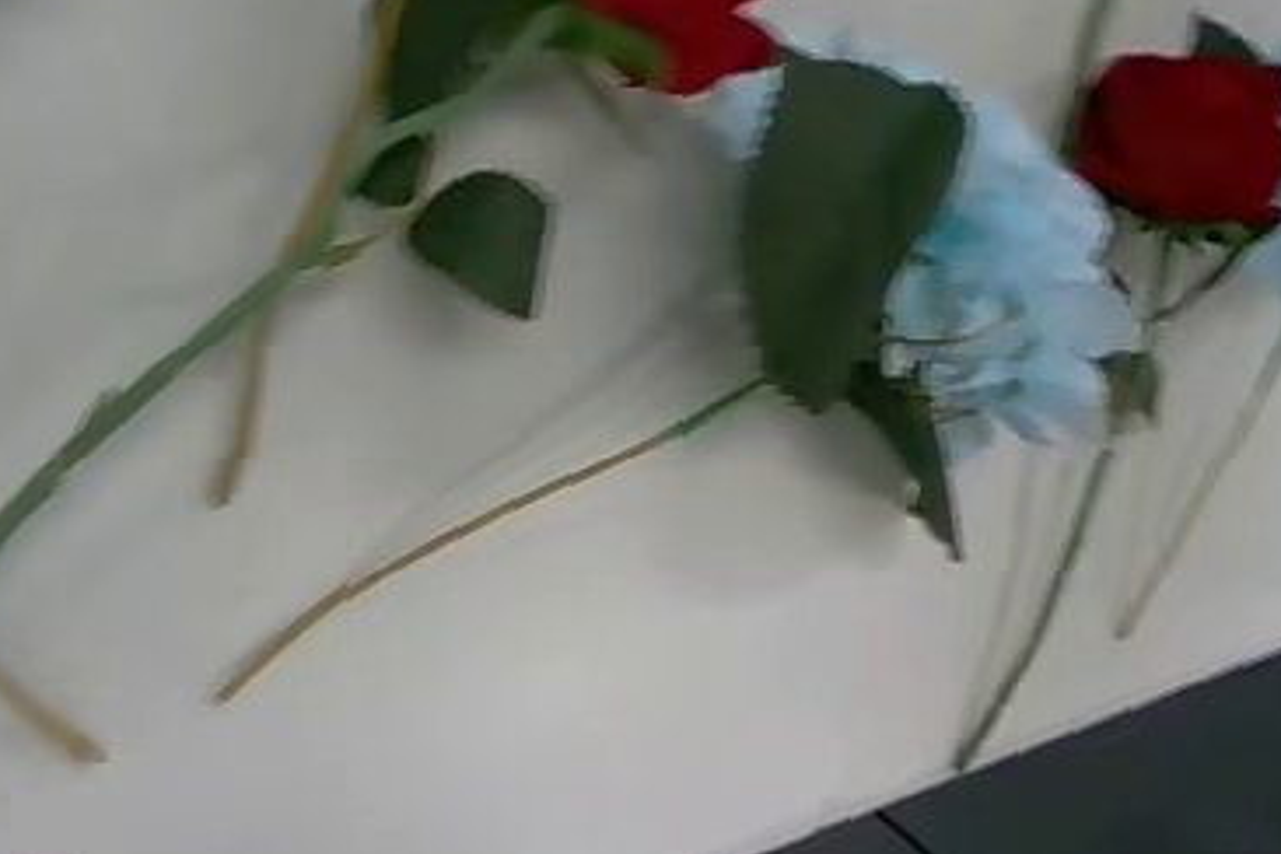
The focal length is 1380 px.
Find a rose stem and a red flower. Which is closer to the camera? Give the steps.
Rose stem: pixel (687, 425), depth ≈ 43.2 cm
Red flower: pixel (1156, 138), depth ≈ 49.5 cm
Depths: 43.2 < 49.5
Closer to the camera: rose stem
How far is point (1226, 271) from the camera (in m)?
0.619
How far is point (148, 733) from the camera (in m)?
0.348
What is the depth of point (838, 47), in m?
0.438
